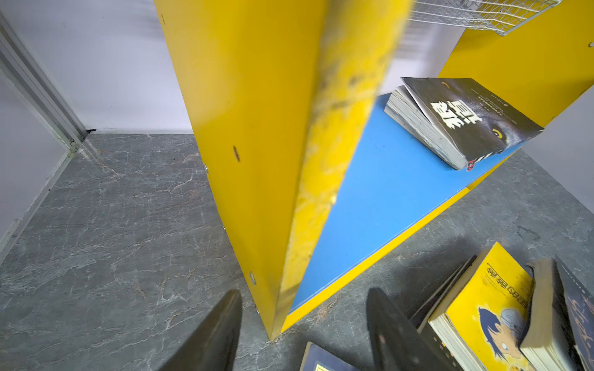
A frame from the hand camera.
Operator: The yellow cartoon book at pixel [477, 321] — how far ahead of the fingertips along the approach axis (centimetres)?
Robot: Around 8.7 centimetres forward.
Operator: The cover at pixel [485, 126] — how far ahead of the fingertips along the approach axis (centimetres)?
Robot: Around 21.5 centimetres forward.
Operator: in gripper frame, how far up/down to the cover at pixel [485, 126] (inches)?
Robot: The up/down offset of the cover at pixel [485, 126] from the tool axis, in gripper coordinates, is 1.0 inches up.
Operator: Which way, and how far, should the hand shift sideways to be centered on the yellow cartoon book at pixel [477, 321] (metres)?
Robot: For the yellow cartoon book at pixel [477, 321]: 0.212 metres right.
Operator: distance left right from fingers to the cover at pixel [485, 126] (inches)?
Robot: 9.9 inches right, roughly.
